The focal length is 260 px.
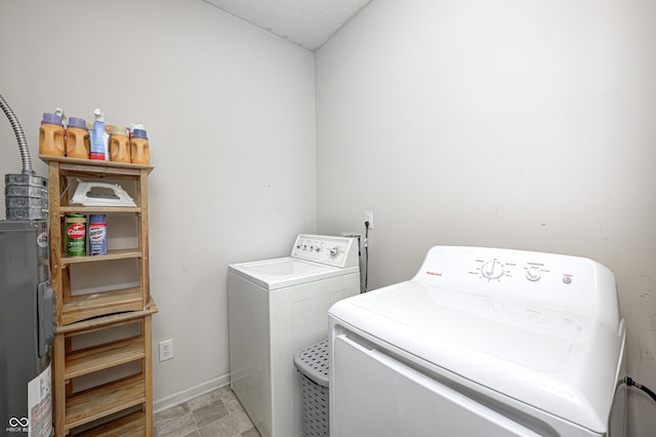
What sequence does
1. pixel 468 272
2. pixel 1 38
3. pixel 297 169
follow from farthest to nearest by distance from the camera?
pixel 297 169, pixel 1 38, pixel 468 272

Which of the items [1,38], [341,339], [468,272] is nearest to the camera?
[341,339]

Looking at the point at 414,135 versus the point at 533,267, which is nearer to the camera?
the point at 533,267

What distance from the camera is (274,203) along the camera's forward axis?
202 centimetres

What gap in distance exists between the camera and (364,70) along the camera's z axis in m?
1.77

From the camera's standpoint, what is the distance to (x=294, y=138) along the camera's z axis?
213 cm

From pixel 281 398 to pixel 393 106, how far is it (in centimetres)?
170

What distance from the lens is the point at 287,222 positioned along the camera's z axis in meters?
2.09

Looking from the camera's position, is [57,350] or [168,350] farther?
[168,350]

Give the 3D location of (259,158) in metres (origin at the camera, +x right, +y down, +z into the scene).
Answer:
(-0.51, -0.44, 1.95)

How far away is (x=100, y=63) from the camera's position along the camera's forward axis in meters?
1.39

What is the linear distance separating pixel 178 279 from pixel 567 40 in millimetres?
2163

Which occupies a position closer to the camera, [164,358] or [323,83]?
[164,358]

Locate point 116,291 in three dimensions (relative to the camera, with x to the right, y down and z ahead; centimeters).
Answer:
(-111, 39, 138)

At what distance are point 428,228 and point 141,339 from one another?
1.63m

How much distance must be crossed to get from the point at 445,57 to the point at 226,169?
1.45 metres

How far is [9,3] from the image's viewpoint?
1.20 metres

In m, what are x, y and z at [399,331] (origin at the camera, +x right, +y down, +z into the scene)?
(0.18, 0.29, 0.66)

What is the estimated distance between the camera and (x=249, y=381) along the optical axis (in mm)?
1472

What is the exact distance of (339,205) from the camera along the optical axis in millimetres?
1999

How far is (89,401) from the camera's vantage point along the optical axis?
1.20 metres

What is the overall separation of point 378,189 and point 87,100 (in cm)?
166

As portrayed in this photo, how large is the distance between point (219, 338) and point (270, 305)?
0.81 meters
